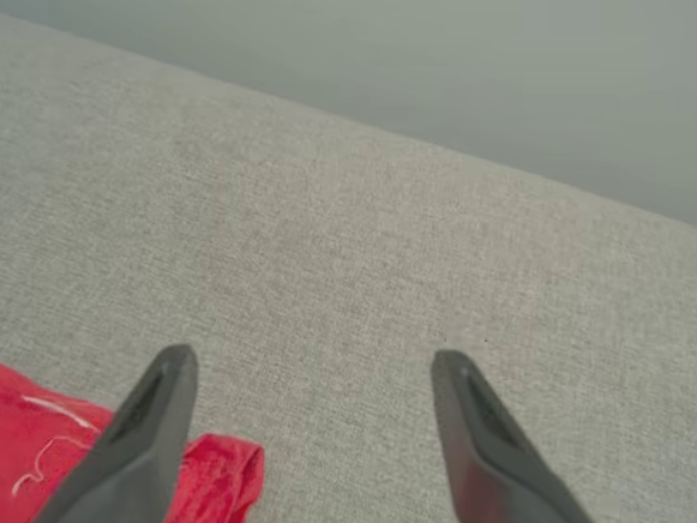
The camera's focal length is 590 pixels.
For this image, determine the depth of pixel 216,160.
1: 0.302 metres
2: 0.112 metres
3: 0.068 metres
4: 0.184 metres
1
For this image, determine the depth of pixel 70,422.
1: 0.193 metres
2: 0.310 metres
1
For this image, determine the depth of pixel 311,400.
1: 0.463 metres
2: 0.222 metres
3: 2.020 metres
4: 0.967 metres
2
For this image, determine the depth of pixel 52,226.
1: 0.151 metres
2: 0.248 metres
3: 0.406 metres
2
